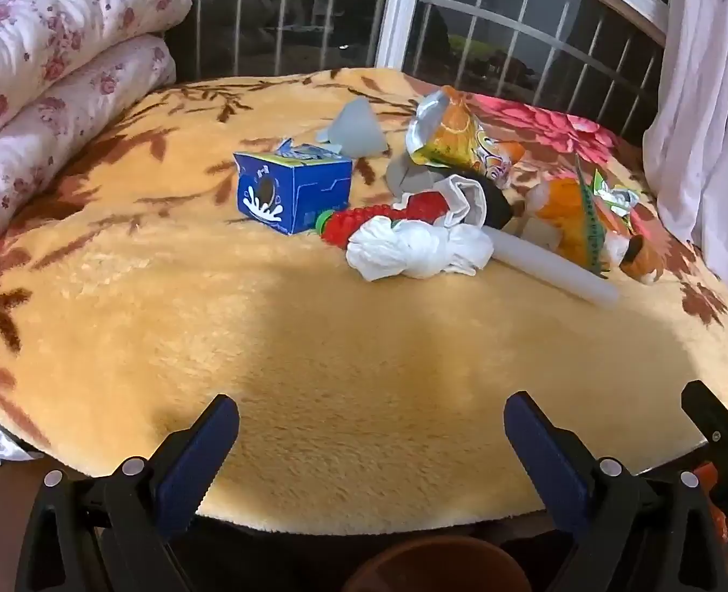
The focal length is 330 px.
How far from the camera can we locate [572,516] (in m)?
0.06

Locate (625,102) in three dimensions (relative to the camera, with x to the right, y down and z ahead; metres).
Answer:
(0.742, -0.569, 0.610)

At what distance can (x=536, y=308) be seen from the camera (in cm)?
19.1

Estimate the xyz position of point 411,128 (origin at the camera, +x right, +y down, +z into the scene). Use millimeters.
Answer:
(37, -134, 242)

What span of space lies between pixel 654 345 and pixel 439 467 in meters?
0.21

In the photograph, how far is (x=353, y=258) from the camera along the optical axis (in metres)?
0.19

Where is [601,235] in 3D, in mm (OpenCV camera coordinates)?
(189, -50, 214)

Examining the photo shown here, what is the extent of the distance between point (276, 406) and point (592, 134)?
0.84 metres

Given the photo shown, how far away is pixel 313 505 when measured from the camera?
0.12 meters

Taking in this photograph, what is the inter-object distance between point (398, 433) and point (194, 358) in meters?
0.10

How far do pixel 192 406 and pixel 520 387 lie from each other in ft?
0.51

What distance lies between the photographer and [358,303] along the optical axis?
17.7 centimetres

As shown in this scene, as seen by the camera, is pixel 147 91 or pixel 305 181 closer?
pixel 305 181

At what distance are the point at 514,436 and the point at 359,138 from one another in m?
0.28

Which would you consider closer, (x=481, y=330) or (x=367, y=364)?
(x=367, y=364)

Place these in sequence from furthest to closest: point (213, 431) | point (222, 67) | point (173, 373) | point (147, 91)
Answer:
point (222, 67), point (147, 91), point (173, 373), point (213, 431)

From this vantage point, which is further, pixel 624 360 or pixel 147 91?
pixel 147 91

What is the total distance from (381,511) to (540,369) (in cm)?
10.8

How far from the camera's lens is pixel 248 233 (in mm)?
208

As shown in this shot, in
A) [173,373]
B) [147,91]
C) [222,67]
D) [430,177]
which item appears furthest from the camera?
[222,67]

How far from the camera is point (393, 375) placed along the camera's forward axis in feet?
0.49

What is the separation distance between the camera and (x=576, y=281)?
0.20 metres

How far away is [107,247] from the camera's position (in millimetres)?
178
